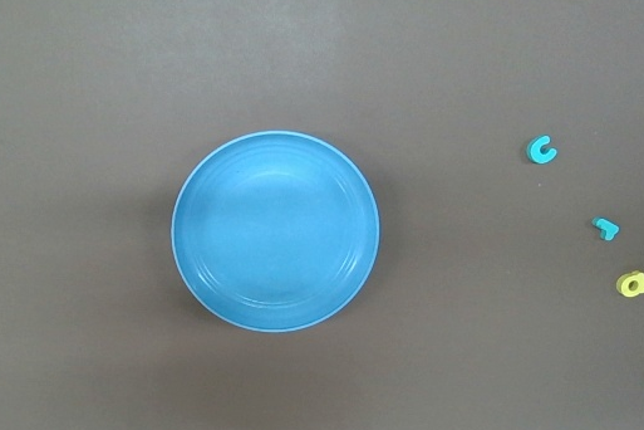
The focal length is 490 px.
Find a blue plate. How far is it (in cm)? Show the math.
Pixel: (276, 226)
Edge pixels: (203, 303), (347, 159)
Apparent span = √((347 − 203)² + (303 − 159)²) = 204 px
True span ≈ 19.6 cm
Distance from the camera = focal length × true span ÷ apparent span = 490 × 19.6 ÷ 204 = 47.1 cm
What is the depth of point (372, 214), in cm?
45.7
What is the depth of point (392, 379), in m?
0.542
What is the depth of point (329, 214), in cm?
47.4
